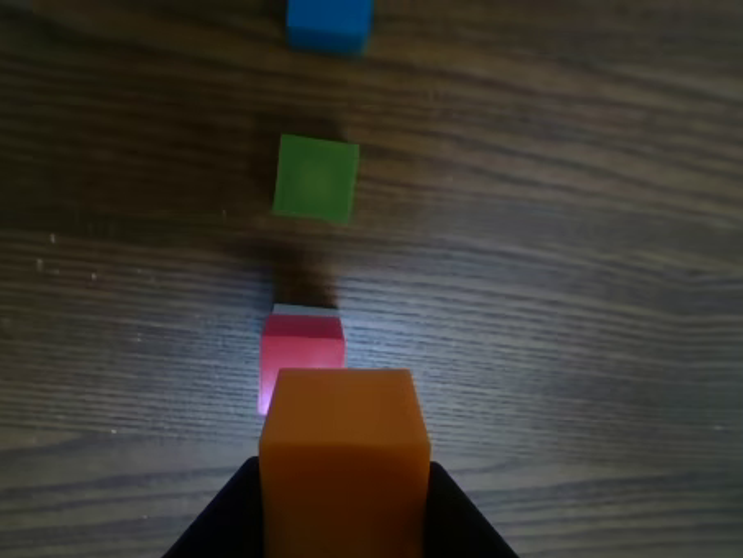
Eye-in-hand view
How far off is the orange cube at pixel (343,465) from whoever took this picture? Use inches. 3.2 in
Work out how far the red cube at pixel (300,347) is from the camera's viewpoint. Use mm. 162 mm
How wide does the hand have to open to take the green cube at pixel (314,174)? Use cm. 2.6 cm
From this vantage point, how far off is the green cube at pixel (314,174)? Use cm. 17.3 cm
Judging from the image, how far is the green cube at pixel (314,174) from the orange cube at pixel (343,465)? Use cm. 11.3 cm
